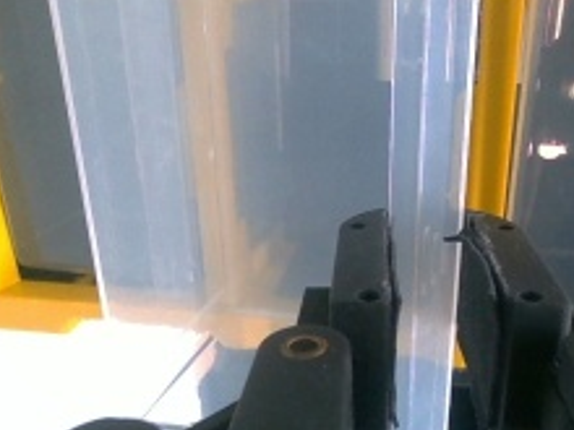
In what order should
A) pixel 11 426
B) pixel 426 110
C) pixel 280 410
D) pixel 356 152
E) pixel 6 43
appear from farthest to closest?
pixel 11 426
pixel 6 43
pixel 356 152
pixel 426 110
pixel 280 410

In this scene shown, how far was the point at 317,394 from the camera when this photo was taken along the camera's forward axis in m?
0.064

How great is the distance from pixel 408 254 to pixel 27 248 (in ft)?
0.634

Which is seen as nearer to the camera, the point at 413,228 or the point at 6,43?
the point at 413,228

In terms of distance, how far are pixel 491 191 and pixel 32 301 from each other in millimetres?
177

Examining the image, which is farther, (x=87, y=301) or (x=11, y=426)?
(x=11, y=426)

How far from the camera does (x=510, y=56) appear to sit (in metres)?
0.165

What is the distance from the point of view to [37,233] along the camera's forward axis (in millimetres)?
240

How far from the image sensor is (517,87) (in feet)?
0.555

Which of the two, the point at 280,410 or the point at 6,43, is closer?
the point at 280,410

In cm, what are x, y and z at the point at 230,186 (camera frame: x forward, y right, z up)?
(20.3, -1.8, 1.0)

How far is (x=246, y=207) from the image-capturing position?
8.06 inches

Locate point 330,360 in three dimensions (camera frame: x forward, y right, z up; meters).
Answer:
(0.069, 0.005, -0.018)

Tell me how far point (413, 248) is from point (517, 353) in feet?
0.086

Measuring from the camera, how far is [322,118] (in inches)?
7.50

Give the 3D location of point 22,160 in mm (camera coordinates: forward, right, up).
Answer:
(232, -97, 20)

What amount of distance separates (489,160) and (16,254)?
187 mm

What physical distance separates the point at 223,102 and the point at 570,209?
5.87 inches

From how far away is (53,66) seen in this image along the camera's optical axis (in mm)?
216

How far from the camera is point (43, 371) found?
0.987ft

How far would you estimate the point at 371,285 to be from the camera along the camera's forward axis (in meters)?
0.081

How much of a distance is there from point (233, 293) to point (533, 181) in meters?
0.132

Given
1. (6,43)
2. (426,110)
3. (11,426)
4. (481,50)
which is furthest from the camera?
(11,426)
